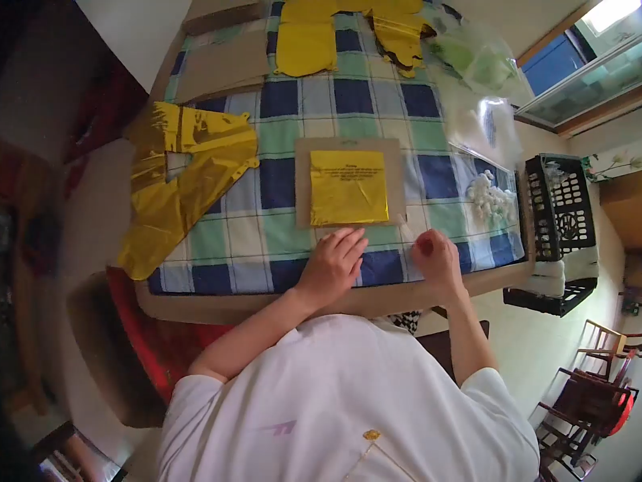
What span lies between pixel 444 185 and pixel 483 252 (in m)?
0.16

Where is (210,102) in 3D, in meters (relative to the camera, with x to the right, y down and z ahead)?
(-0.230, -0.277, 0.406)

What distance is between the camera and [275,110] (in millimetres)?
414

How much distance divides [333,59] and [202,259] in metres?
0.48

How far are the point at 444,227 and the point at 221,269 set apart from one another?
1.344ft

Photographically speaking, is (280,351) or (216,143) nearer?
(280,351)

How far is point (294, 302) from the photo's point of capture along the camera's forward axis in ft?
1.18

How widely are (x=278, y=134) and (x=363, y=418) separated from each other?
43.9 centimetres

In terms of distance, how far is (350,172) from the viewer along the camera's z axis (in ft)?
1.34

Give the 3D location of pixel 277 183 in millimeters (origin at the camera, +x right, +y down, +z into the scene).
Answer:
(-74, -97, 410)

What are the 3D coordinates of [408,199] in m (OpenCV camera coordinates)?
(0.158, -0.076, 0.423)

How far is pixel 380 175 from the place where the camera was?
414 millimetres

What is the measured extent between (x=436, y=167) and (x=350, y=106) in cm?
20.7

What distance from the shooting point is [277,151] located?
40.9 centimetres

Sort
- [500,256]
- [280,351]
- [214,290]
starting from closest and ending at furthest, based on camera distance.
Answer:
[280,351] → [214,290] → [500,256]

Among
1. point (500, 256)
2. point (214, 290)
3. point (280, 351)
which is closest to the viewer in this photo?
point (280, 351)

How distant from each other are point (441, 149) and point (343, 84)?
0.24 m

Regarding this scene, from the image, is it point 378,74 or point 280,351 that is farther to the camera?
point 378,74

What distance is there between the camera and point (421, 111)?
431 mm

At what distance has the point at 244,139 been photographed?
406 mm

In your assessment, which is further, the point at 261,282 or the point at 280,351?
the point at 261,282

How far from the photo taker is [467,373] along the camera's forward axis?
0.33 m

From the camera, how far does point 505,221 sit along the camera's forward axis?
443mm
